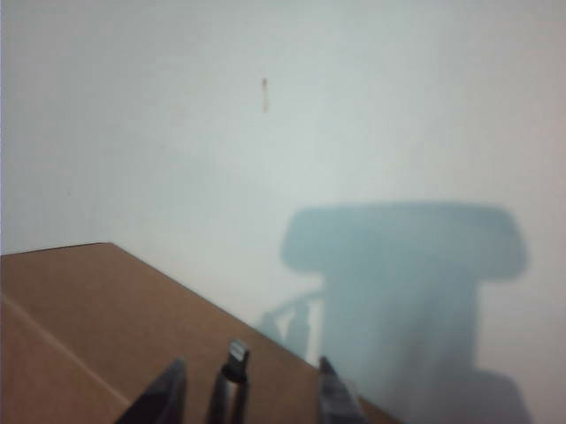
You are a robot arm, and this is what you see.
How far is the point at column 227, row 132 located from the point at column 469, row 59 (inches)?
3.9 in

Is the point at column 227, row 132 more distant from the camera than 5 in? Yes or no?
Yes

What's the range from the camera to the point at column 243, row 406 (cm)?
9.8 cm

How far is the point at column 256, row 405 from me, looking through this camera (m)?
0.127 m

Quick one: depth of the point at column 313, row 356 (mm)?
159 mm

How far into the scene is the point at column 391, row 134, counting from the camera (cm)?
14.3 cm

